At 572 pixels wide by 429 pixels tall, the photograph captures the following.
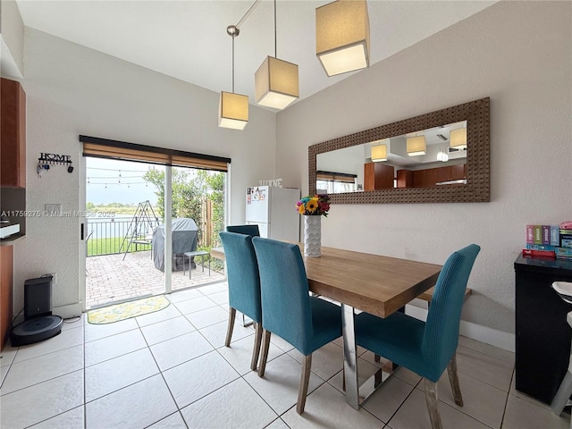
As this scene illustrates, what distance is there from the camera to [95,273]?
10.1 ft

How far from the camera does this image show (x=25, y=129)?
2.32 metres

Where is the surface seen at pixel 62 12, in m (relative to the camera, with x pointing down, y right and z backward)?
(-1.86, -2.06, -2.19)

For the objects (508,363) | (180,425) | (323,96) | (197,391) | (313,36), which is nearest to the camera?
(180,425)

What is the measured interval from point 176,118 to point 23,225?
204 centimetres

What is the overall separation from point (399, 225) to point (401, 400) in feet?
5.54

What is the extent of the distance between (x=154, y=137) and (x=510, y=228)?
399 cm

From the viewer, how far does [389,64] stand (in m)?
2.79

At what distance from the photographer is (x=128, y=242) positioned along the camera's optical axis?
3348 millimetres

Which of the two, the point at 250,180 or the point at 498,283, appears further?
the point at 250,180

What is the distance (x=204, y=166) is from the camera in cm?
364

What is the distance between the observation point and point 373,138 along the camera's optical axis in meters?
2.92

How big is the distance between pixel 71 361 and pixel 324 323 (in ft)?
6.71

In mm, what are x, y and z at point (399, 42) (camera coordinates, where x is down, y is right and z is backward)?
(-1830, 1212, -2535)

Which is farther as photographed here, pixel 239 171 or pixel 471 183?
pixel 239 171

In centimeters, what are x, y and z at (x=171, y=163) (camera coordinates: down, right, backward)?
(-71, -159, -330)

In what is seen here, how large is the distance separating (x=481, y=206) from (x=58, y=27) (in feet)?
14.6

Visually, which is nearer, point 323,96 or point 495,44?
point 495,44

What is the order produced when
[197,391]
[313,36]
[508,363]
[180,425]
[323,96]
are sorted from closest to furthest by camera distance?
[180,425], [197,391], [508,363], [313,36], [323,96]

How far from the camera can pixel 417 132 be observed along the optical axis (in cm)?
255

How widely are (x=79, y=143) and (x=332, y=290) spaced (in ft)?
10.3

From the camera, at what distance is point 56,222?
254 centimetres

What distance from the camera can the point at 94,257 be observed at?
3.03 m
